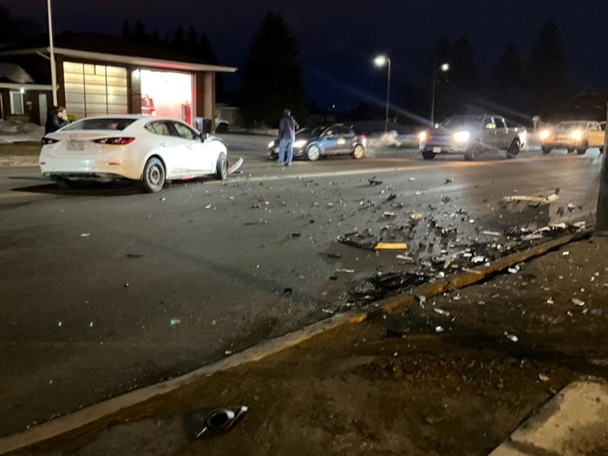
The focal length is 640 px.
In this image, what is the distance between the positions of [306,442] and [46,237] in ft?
19.6

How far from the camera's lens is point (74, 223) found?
934 cm

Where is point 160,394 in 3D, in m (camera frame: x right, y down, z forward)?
(-0.89, 1.04, 3.99)

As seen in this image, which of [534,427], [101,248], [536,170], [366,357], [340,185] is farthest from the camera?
[536,170]

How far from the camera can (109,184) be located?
13.6m

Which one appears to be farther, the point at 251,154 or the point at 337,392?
the point at 251,154

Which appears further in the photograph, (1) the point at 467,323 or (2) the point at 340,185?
(2) the point at 340,185

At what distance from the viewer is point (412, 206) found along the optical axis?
11.7m

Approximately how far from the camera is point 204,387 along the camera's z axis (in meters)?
4.12

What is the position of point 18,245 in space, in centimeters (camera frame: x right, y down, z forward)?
(-350, 22, 788)

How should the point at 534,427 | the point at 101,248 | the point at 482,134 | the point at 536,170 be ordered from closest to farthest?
the point at 534,427
the point at 101,248
the point at 536,170
the point at 482,134

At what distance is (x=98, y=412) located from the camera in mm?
3772

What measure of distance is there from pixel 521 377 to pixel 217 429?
2114 millimetres

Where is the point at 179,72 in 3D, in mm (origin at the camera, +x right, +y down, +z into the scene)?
(-7083, -8836, 36214)

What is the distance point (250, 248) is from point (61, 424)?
15.2 ft

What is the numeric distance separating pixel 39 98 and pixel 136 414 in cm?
3591

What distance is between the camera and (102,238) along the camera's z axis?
8.35m

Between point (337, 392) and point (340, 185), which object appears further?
point (340, 185)

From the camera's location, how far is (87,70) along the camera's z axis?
33968 mm

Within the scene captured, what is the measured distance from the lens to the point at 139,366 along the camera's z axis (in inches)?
179

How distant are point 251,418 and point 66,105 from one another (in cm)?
3192

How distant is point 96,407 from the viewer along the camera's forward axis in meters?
3.83

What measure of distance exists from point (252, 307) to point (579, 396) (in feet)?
9.44
